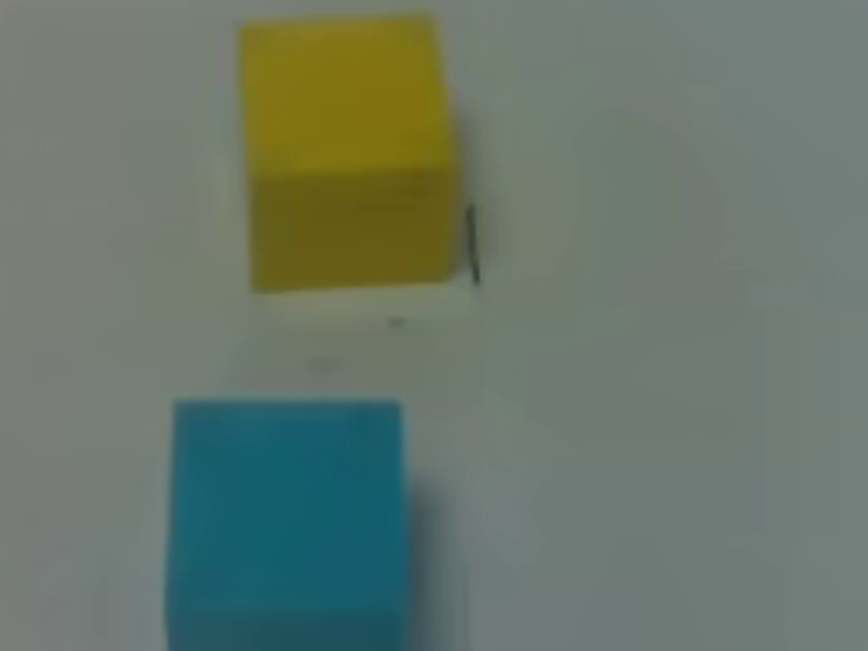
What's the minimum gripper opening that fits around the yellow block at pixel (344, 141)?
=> Roughly 1.6 inches
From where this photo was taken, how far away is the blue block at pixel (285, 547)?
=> Roughly 13.8 inches
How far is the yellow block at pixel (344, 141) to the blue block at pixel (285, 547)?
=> Roughly 3.4 inches
